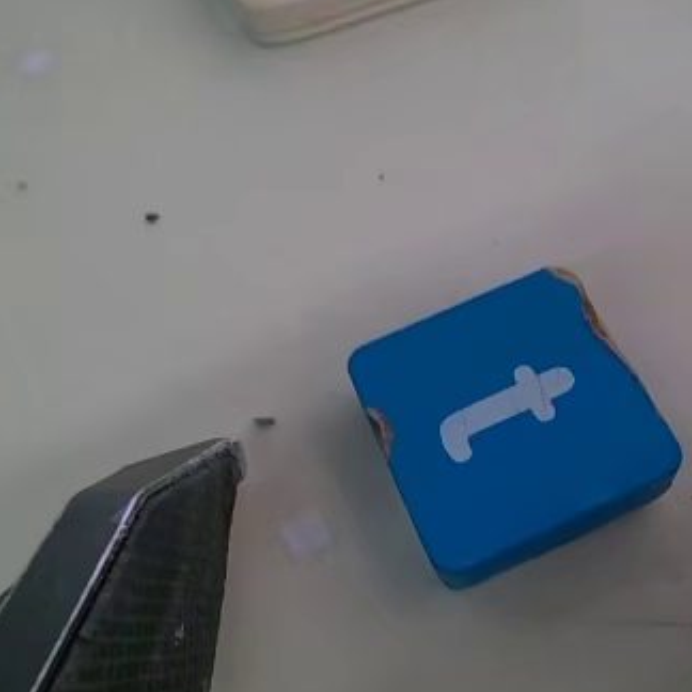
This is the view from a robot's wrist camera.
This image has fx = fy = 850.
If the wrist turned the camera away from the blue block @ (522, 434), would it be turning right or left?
left
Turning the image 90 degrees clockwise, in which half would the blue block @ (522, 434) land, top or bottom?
bottom
